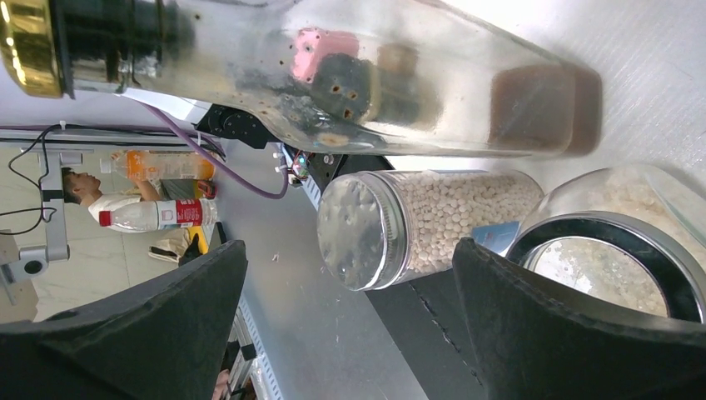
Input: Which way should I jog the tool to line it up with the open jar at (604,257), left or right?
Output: right
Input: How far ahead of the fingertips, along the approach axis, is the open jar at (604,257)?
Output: 0.026m
